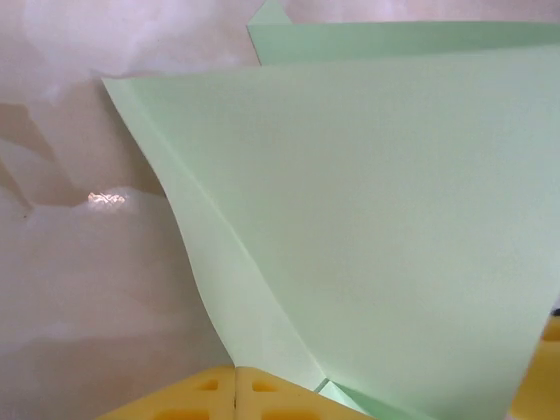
Lining up the fingers on the folded paper seen at [370, 220] means moving them 3.5 centimeters right and 3.2 centimeters up.
Only counting the approach direction, the folded paper seen at [370, 220] is forward of the fingertip plane by 2.7 centimeters.
